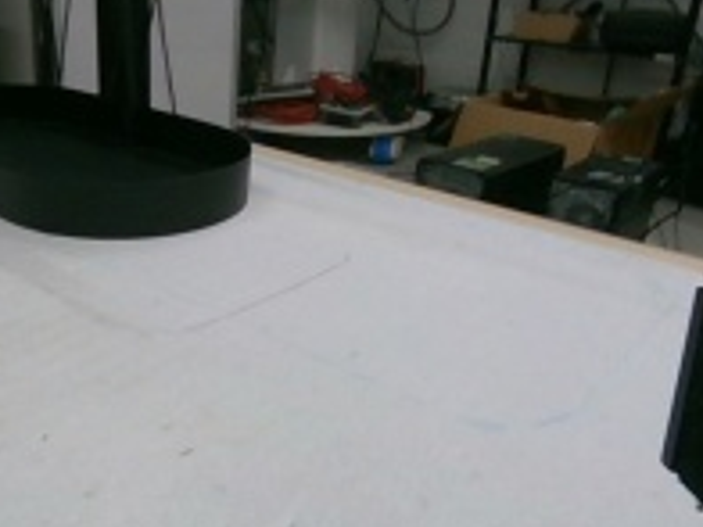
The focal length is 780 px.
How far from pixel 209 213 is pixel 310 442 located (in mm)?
198

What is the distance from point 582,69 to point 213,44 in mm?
1503

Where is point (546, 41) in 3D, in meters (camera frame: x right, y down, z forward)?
(0.698, -0.816, 3.063)

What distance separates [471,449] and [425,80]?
136.60 inches

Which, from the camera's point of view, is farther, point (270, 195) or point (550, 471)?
point (270, 195)

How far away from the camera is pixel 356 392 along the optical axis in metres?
0.274

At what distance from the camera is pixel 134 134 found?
538 millimetres

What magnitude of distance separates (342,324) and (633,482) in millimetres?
122

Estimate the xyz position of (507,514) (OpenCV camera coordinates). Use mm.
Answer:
(42, 69, 224)

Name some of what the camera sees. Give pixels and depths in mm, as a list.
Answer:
- oval tray (66, 155): 514 mm

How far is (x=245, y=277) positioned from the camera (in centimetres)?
35.7

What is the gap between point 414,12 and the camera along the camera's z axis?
354.8 cm

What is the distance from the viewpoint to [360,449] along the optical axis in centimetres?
24.3

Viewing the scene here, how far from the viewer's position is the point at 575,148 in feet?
8.204

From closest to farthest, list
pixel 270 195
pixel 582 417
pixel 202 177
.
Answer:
pixel 582 417
pixel 202 177
pixel 270 195

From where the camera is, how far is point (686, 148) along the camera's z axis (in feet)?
9.072

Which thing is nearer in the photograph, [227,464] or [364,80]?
[227,464]

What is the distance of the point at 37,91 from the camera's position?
58.4 centimetres
